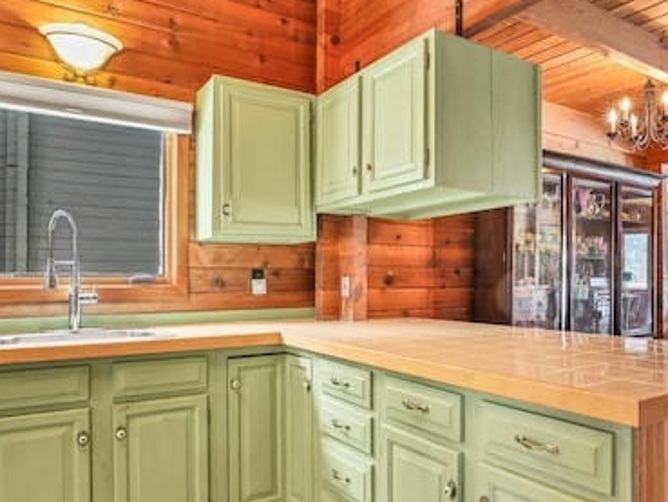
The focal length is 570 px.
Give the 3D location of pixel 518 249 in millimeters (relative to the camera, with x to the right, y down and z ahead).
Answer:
(1165, -12, 3444)

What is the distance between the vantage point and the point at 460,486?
5.07 ft

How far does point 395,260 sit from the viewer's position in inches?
128

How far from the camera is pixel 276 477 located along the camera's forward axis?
257 cm

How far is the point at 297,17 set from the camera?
3422 mm

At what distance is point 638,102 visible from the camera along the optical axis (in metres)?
4.64

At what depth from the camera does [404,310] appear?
3.27 m

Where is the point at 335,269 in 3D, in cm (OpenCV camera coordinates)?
(2, 10, 320)

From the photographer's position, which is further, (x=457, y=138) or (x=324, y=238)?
(x=324, y=238)

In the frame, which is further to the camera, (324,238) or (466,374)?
(324,238)

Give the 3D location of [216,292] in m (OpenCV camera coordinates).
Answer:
(-0.61, 0.22, 3.12)

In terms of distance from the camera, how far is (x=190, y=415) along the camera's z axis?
2.42m

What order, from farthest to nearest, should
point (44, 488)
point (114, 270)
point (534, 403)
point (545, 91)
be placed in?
point (545, 91) > point (114, 270) > point (44, 488) > point (534, 403)

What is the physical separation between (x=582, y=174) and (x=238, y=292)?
2447mm

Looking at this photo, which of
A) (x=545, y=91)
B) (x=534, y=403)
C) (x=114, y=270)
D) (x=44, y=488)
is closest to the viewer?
(x=534, y=403)

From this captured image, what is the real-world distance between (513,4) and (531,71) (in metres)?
0.37

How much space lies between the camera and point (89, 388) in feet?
7.39

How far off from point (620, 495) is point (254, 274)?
238 centimetres

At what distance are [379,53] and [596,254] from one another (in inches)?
86.3

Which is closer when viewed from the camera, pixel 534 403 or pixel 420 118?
pixel 534 403

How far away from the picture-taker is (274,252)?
327 cm

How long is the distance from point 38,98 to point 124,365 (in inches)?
51.1

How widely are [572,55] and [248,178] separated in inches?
95.9
